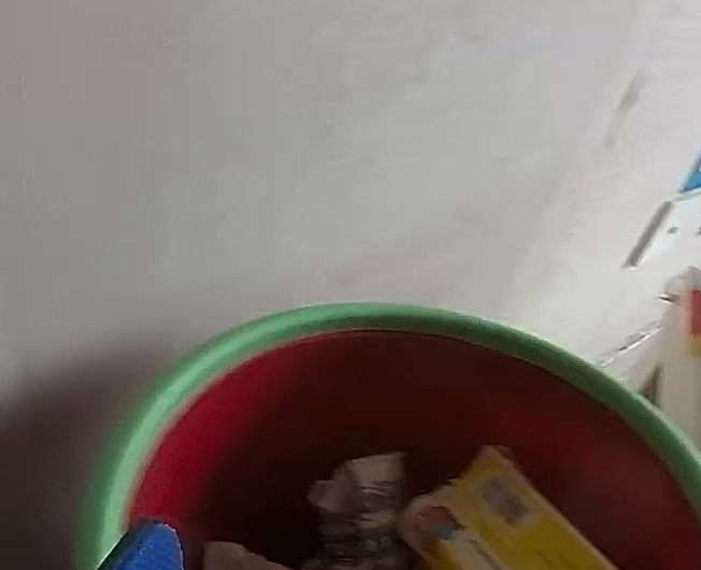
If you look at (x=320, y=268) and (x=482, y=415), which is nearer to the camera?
(x=482, y=415)

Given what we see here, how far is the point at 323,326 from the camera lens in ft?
0.905

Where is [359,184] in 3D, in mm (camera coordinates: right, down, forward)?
(4, -46, 304)

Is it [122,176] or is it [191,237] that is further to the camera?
[191,237]

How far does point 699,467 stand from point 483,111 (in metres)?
0.197

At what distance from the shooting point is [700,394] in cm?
32.5

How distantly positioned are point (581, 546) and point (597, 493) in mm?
26

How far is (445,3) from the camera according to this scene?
9.97 inches

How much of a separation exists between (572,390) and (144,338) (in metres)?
0.189

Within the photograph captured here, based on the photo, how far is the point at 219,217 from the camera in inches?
10.46

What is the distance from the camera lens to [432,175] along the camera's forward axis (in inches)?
13.07

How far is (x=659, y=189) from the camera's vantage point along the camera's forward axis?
54.1 centimetres

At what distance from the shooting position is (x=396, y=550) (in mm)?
314

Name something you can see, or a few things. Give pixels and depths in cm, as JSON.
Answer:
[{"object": "dark crumpled carton", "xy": [356, 523], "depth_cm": 31.4}, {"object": "yellow carton", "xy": [532, 566], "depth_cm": 26.6}]

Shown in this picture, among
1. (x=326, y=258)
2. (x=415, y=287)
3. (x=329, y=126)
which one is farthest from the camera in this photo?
(x=415, y=287)

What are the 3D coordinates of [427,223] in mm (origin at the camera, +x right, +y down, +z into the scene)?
(42, -34, 359)

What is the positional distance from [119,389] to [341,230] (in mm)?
129

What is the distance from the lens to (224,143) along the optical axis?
0.240 metres
